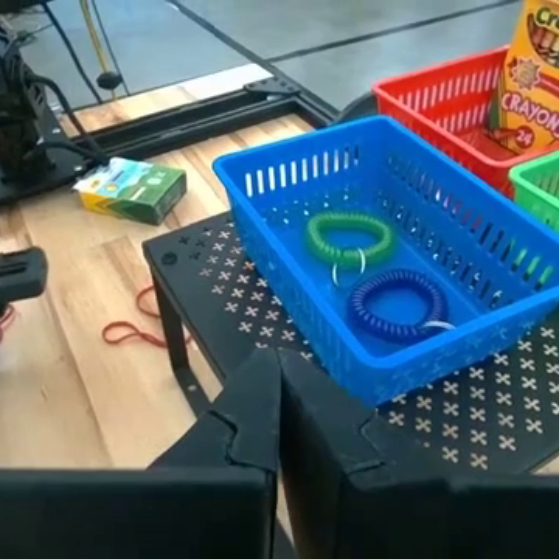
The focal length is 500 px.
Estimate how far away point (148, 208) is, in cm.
53.0
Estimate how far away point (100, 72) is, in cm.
125.5
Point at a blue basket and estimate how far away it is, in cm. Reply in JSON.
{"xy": [354, 168], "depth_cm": 30.3}
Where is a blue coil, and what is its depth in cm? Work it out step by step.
Location: (399, 278)
Edge pixels: (348, 306), (446, 306)
Size in pixels = 446 - 348 = 98 px
Physical size ≈ 5.0 cm
Distance = focal length × physical size / size in pixels = 500 × 5.0 / 98 = 25.5 cm
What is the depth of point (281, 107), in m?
0.691
